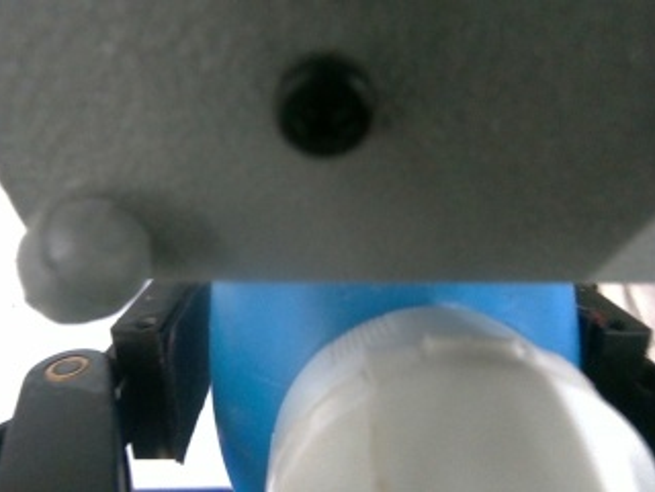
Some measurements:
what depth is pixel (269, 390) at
0.070 meters
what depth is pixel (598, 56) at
0.038 meters
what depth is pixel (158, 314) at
0.077 meters
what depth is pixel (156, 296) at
0.083 meters
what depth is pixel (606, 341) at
0.077 meters
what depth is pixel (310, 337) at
0.068 meters
